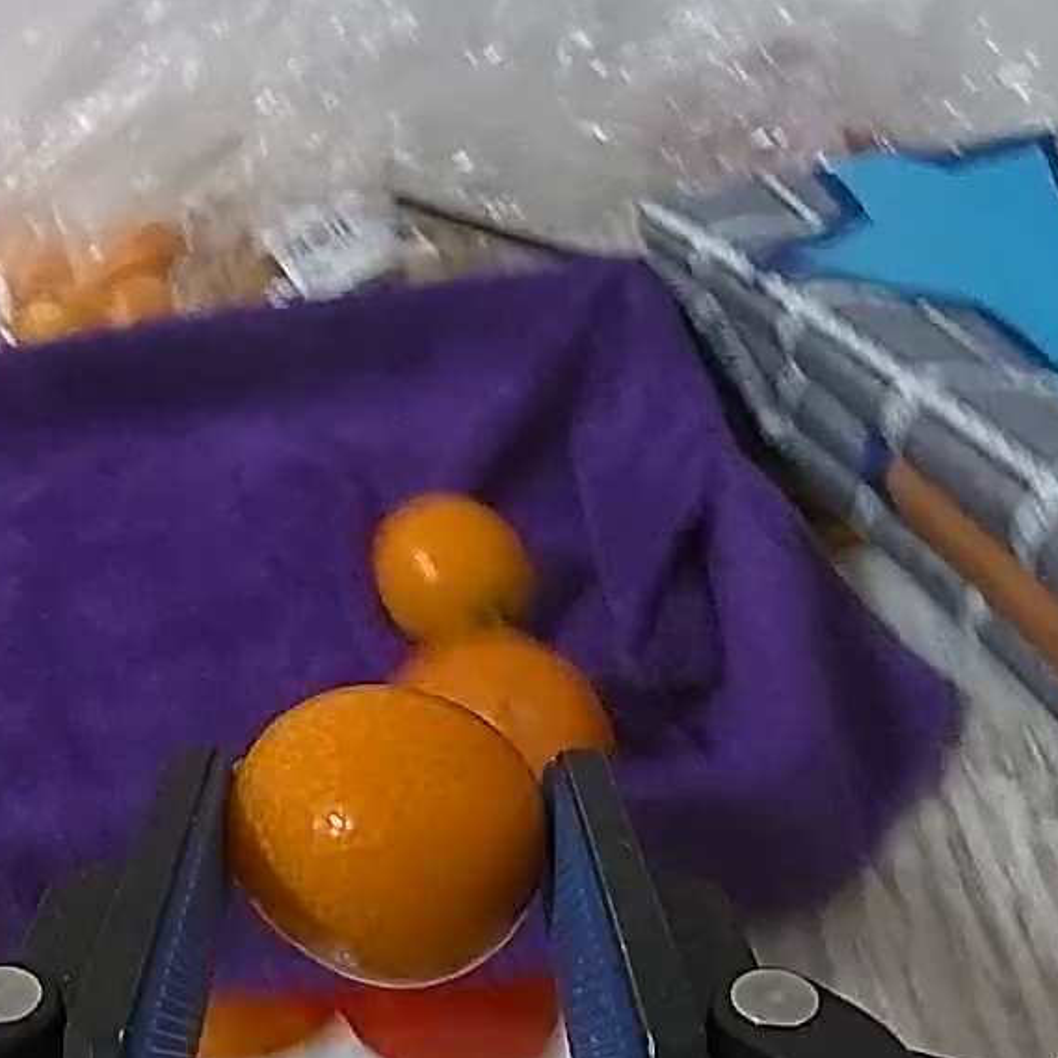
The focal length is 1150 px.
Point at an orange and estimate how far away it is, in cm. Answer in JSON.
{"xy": [380, 813], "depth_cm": 10.4}
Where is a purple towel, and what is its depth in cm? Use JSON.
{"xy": [69, 560], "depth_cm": 31.2}
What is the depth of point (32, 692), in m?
0.265
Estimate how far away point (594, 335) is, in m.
0.317
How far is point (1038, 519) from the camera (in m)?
0.192
